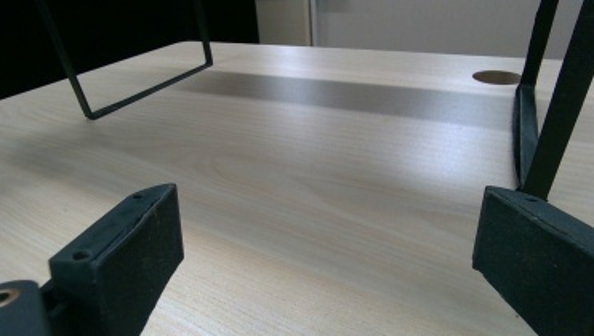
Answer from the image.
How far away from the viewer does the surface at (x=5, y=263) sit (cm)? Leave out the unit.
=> 17
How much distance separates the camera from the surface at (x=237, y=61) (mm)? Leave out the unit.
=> 451
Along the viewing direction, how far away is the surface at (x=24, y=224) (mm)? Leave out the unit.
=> 193
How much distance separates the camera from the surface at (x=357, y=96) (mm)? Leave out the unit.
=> 324
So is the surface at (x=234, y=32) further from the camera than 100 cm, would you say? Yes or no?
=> Yes.
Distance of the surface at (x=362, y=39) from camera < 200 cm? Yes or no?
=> Yes.
